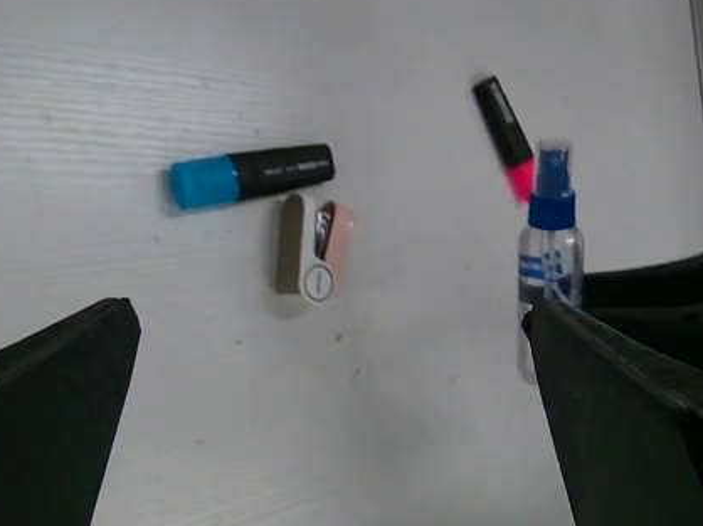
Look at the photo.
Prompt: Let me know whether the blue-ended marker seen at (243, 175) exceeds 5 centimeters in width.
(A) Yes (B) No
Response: (B) No

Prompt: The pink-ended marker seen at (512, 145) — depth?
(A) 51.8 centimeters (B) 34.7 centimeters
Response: (A) 51.8 centimeters

